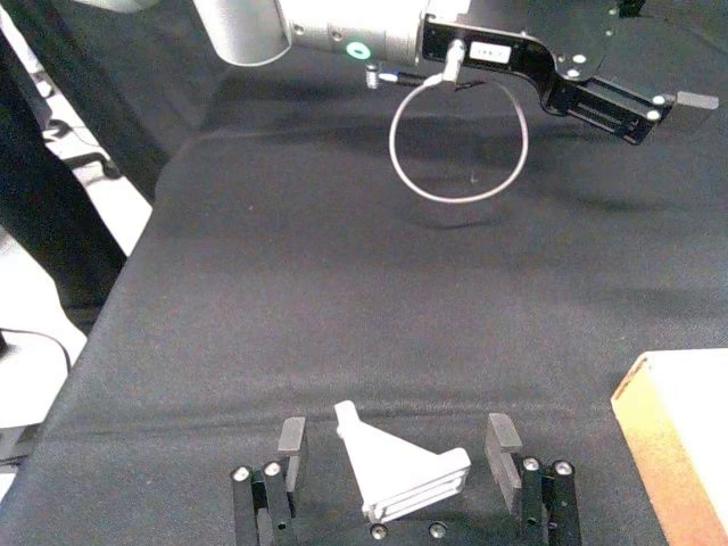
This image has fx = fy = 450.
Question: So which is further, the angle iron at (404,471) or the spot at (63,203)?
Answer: The spot at (63,203)

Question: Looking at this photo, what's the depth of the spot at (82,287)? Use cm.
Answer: 88.3 cm

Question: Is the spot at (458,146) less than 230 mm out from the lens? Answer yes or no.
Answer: No

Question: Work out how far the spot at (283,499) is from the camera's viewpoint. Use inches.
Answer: 4.8 in

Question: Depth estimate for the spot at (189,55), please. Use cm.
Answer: 84.8 cm

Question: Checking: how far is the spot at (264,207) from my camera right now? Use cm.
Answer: 32.0 cm

